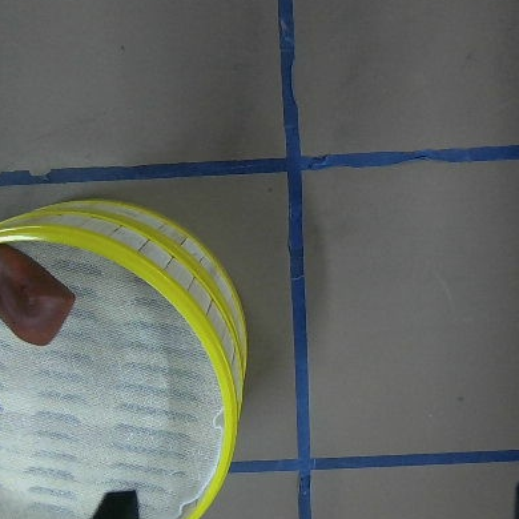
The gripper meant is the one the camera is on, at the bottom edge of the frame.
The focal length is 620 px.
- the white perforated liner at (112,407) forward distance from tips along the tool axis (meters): 0.23
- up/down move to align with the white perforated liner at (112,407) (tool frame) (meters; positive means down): 0.05
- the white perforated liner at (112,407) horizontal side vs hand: left
